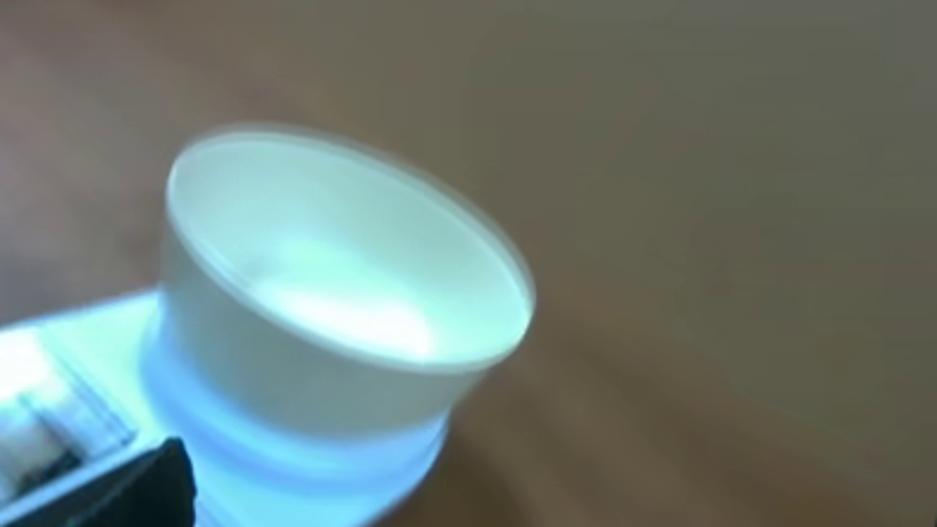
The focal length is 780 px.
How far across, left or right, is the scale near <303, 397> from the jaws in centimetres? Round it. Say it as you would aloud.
Left: ten centimetres.

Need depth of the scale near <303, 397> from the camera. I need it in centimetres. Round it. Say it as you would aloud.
Twenty-nine centimetres.

